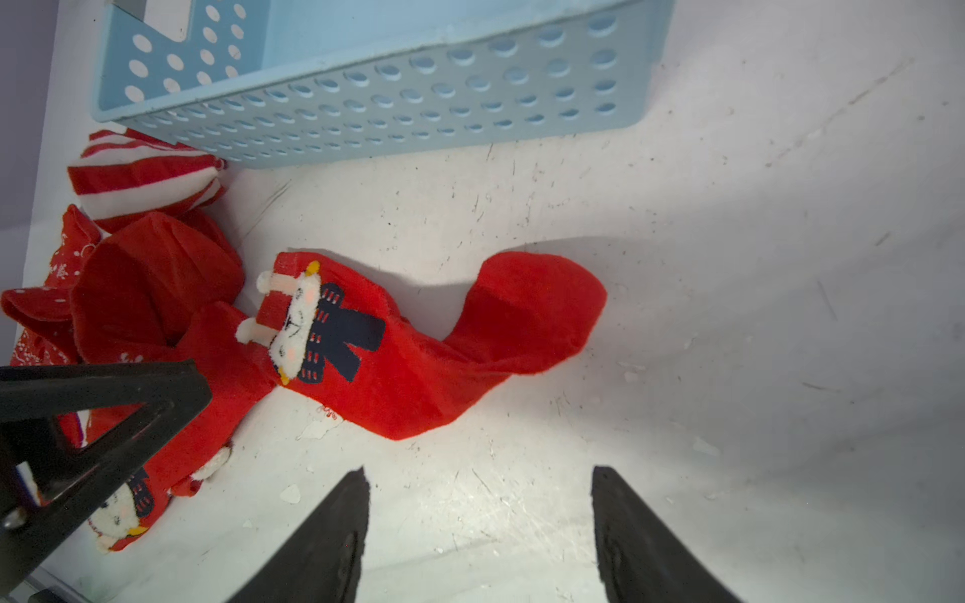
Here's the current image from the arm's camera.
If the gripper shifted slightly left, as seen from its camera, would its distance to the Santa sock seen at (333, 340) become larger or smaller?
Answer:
smaller
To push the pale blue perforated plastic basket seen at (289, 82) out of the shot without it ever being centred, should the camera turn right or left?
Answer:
right
